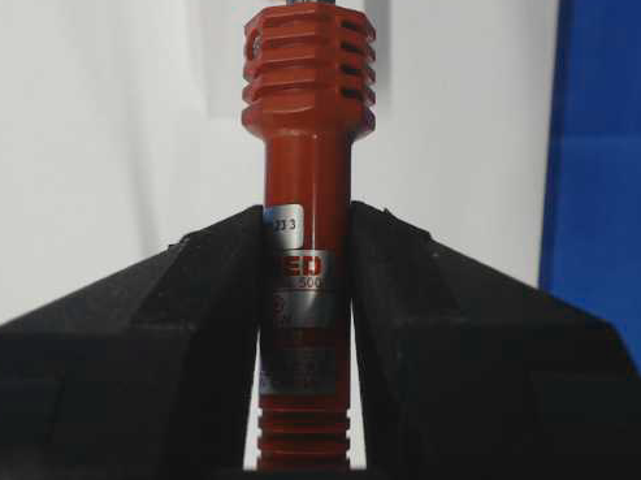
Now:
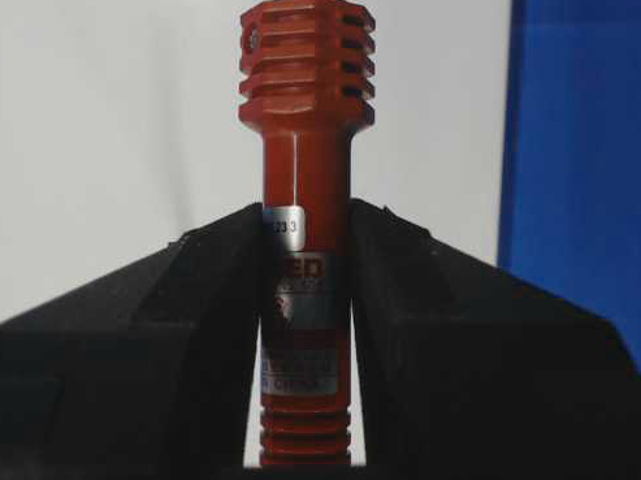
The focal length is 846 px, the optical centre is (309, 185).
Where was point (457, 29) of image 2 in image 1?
[491, 142]
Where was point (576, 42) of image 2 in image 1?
[616, 154]
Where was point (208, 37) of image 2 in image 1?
[232, 151]
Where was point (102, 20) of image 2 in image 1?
[122, 135]
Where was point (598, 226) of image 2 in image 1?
[636, 340]
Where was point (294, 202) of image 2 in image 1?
moved
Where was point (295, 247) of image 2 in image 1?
moved
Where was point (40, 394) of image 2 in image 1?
on the gripper
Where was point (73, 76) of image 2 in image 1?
[91, 191]
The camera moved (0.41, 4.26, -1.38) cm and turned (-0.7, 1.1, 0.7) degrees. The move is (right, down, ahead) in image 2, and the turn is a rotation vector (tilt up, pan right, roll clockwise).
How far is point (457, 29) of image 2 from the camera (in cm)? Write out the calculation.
Match in image 1: (491, 142)
Lens distortion: small
With the camera's turn undone = (491, 142) rotated by (0.7, -1.1, -0.7) degrees = (474, 130)
Shift in y = 130 - 29 = 101 px
Pixels from centre = 130 - 185 = -55 px
Depth = (focal length * move down - pixels from centre * move ahead) / shift = (846 * 4.26 - (-55) * (-1.38)) / 101 = (3603.96 - 75.9) / 101 = 3528.06 / 101 = 34.9 cm
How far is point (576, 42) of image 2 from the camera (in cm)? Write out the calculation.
Match in image 1: (616, 154)
Lens distortion: small
With the camera's turn undone = (616, 154) rotated by (0.7, -1.1, -0.7) degrees = (597, 140)
Shift in y = 140 - 42 = 98 px
Pixels from centre = 140 - 185 = -45 px
Depth = (focal length * move down - pixels from centre * move ahead) / shift = (846 * 4.26 - (-45) * (-1.38)) / 98 = (3603.96 - 62.1) / 98 = 3541.86 / 98 = 36.1 cm
